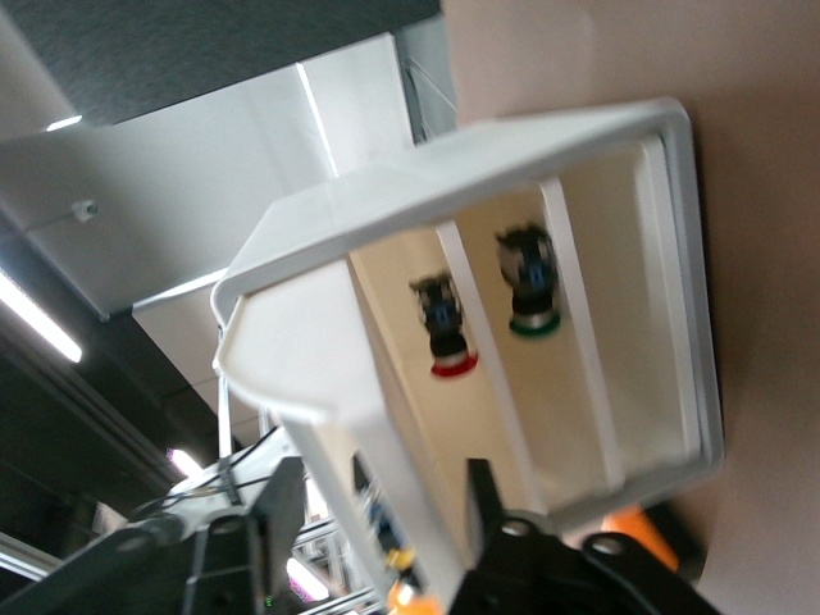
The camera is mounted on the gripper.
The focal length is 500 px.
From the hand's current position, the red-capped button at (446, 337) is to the right.
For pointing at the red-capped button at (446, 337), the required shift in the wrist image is up.
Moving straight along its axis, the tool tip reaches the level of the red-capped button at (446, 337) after 9 inches.
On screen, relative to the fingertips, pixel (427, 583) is lower.
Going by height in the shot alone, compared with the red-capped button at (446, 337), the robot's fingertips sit lower.
